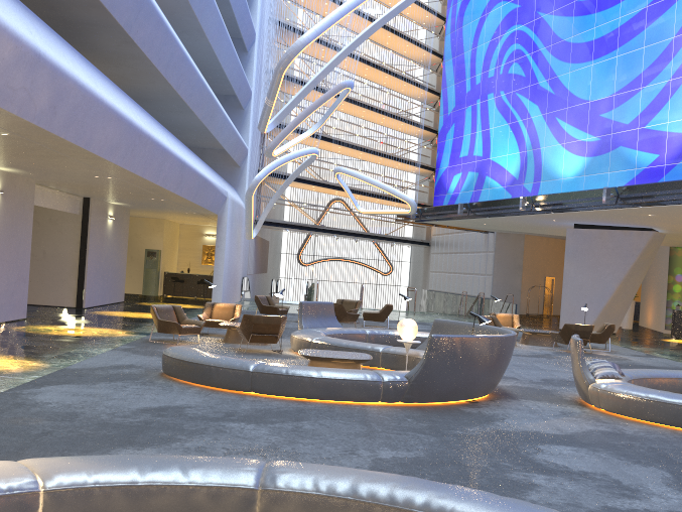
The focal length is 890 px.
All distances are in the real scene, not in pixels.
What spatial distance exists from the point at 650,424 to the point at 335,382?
4.20m

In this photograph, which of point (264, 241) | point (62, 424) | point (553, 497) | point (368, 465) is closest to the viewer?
point (553, 497)

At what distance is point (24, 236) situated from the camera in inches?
848

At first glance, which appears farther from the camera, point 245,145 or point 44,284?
point 245,145

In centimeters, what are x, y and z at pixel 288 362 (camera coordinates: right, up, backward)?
(-96, -195, -1632)

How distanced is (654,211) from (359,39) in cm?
1079

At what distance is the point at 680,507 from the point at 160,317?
42.4ft

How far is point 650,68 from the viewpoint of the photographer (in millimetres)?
27868

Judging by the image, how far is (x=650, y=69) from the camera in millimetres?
27859

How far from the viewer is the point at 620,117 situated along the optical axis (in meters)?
29.2

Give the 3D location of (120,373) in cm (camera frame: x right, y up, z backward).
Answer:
(-328, -175, -1321)

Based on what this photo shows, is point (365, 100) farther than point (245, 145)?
Yes

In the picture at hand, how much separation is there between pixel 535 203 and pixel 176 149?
13.9 meters

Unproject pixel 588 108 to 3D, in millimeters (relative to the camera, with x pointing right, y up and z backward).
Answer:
(8510, 5067, -30889)

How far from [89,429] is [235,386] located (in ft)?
10.8

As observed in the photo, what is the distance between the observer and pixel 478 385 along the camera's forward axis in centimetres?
1265

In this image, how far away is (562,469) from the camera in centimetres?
861

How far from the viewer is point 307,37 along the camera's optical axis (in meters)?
24.6

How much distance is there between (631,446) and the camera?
10087mm

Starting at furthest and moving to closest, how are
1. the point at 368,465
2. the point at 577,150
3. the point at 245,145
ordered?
the point at 245,145 > the point at 577,150 > the point at 368,465

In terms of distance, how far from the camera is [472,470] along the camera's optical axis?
828 cm

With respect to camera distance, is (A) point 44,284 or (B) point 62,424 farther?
(A) point 44,284

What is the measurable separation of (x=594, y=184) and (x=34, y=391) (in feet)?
76.2
